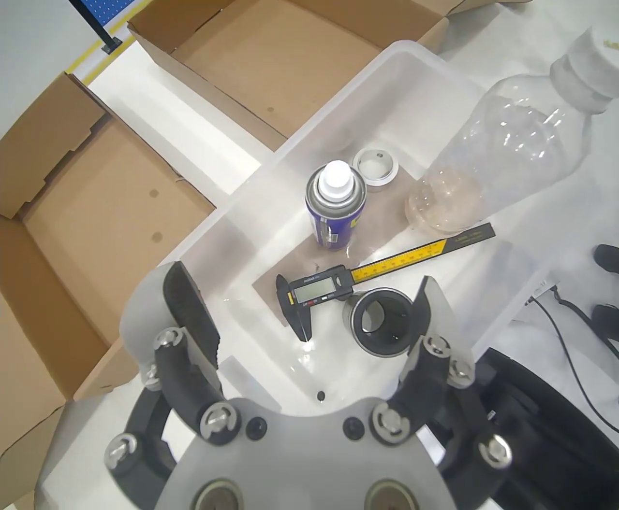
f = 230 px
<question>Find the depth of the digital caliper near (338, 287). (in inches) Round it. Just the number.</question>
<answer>9</answer>
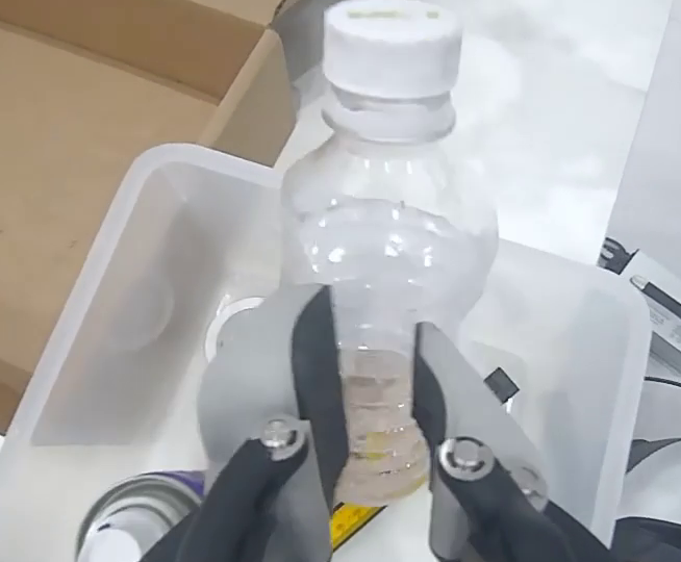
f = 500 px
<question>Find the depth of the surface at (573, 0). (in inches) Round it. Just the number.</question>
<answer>13</answer>
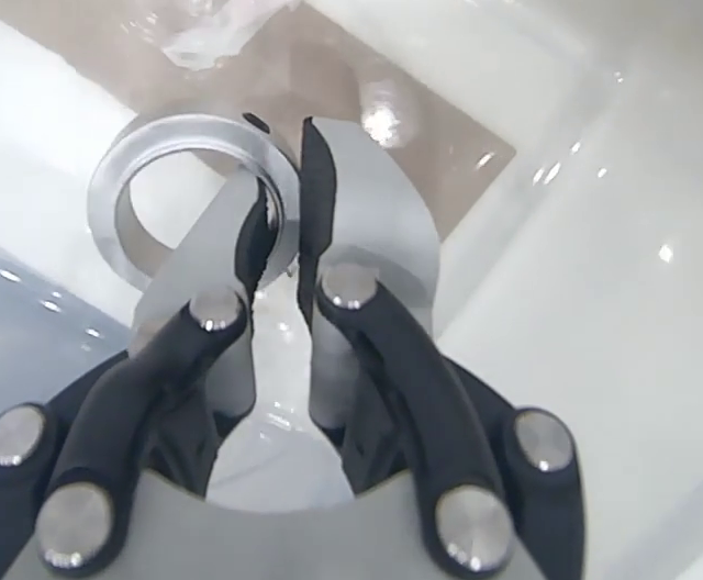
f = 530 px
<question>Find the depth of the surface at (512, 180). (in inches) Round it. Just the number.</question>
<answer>7</answer>
